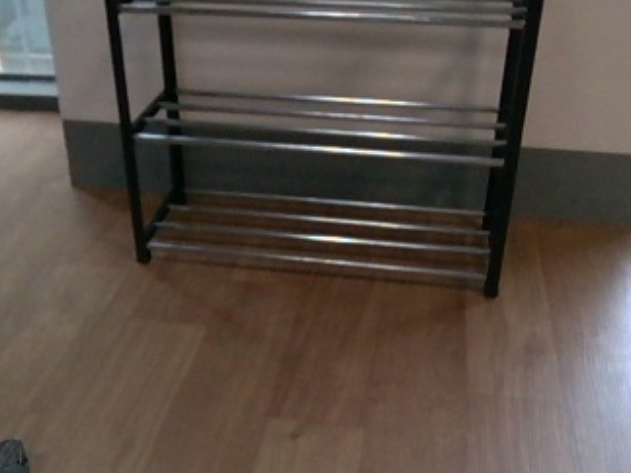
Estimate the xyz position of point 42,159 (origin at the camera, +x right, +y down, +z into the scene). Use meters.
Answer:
(-0.505, -0.142, 1.430)

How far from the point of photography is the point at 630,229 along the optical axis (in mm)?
1235

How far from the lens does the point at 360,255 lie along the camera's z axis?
1.147 meters

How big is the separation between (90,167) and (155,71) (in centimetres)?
22.5

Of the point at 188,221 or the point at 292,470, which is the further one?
the point at 188,221

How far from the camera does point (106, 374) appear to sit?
0.884 m

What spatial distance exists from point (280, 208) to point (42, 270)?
41.1 centimetres

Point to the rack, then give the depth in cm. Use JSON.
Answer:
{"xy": [327, 0], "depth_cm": 115.6}

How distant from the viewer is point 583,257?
3.763ft

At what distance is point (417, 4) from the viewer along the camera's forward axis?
1134 millimetres

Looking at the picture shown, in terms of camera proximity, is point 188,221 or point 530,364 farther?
point 188,221

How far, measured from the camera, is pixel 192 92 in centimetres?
125.9

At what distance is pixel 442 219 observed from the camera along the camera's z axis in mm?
1273

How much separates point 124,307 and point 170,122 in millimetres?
365

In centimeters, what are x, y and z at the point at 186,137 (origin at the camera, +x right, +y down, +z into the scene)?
(-21.1, -15.9, 127.7)

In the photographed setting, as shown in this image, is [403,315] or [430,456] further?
[403,315]

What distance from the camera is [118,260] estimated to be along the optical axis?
1.115m

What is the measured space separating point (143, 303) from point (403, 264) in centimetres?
37.3
